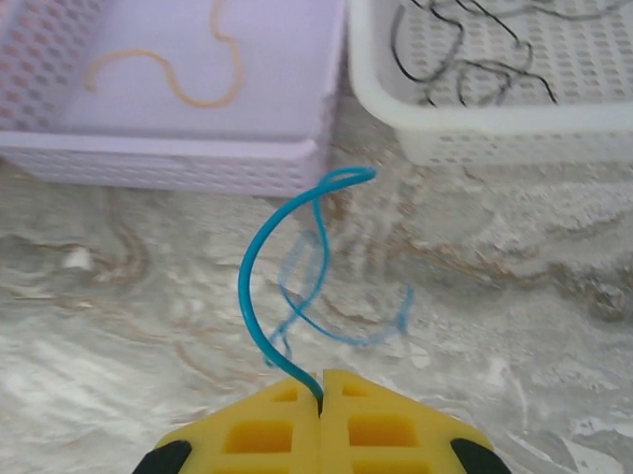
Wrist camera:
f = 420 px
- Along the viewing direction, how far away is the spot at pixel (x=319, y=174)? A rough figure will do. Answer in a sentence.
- The spot at pixel (x=319, y=174) is at a depth of 0.29 meters.
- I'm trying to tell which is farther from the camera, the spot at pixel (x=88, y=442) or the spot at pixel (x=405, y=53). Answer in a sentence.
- Depth comparison of the spot at pixel (x=88, y=442) and the spot at pixel (x=405, y=53): the farther is the spot at pixel (x=405, y=53).
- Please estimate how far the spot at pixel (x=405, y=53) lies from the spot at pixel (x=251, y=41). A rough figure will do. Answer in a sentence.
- Measured in 3D, the distance from the spot at pixel (x=405, y=53) to the spot at pixel (x=251, y=41) is 0.14 meters.
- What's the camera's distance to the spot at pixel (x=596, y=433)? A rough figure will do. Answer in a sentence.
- In this image, the depth of the spot at pixel (x=596, y=433) is roughly 0.24 meters.
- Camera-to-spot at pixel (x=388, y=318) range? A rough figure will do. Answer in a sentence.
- Looking through the camera, the spot at pixel (x=388, y=318) is about 0.27 meters away.
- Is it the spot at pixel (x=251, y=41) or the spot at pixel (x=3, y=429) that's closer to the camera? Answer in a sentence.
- Looking at the spot at pixel (x=251, y=41) and the spot at pixel (x=3, y=429), what sits nearer the lens is the spot at pixel (x=3, y=429).
